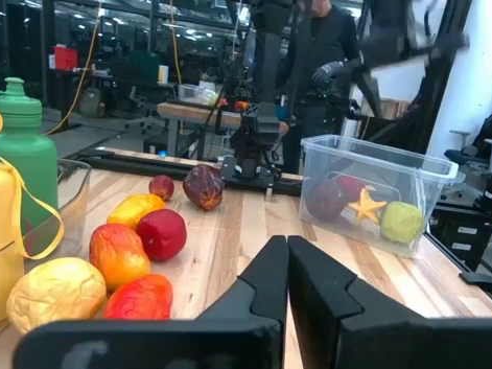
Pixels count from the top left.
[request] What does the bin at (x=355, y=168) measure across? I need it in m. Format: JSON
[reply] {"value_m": 0.215}
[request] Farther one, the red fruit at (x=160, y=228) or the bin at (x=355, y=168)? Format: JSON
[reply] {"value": "bin"}
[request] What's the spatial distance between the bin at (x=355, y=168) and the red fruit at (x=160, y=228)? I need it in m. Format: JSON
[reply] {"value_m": 0.325}
